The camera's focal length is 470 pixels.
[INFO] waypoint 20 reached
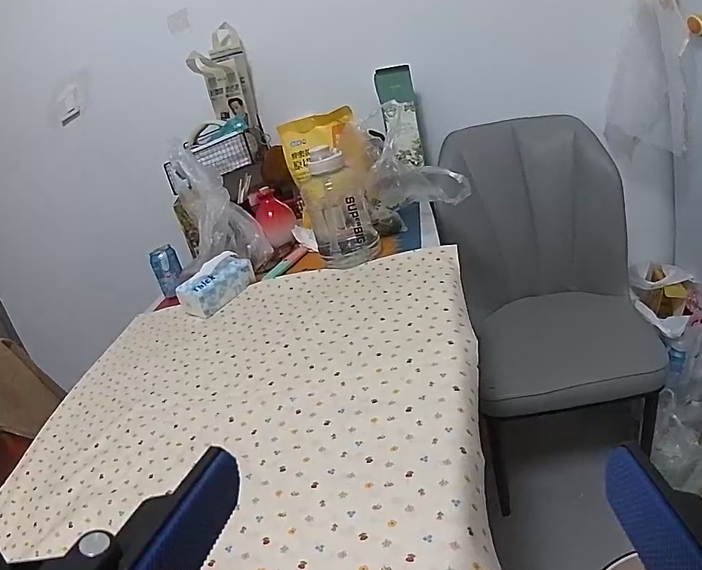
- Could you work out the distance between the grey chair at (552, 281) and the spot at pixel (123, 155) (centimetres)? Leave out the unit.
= 134.7
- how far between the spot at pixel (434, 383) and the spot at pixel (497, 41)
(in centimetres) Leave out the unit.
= 98.7
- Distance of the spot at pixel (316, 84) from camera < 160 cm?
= yes
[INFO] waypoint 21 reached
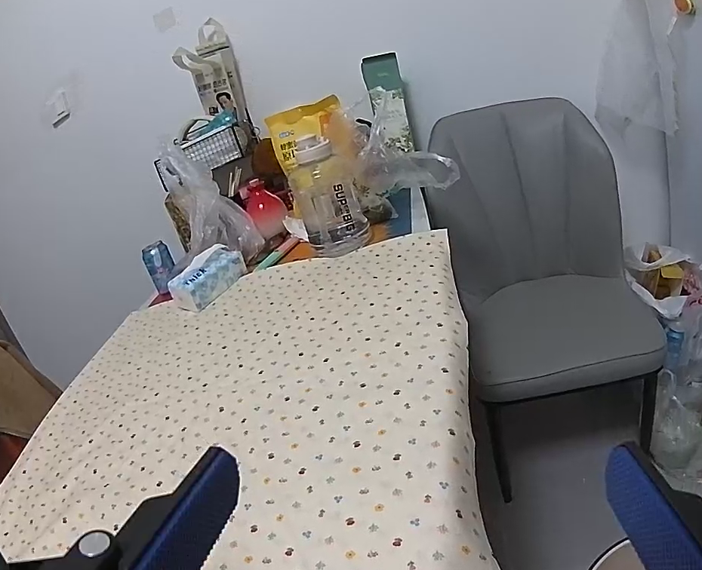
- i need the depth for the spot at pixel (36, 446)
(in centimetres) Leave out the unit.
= 58.6
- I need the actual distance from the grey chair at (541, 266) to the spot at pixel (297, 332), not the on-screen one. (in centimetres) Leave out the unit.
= 76.6
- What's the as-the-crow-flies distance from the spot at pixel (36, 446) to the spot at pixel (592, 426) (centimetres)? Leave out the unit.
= 134.3
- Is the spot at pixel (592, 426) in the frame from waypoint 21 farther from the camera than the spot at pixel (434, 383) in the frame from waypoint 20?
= yes
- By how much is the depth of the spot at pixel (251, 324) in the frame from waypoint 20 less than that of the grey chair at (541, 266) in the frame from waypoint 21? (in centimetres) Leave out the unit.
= 37.6
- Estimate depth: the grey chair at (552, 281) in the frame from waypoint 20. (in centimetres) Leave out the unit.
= 114.0
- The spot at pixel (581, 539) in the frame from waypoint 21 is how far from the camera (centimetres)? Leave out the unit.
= 87.6
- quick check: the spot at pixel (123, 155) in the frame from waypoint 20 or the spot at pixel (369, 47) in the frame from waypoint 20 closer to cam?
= spot at pixel (369, 47) in the frame from waypoint 20
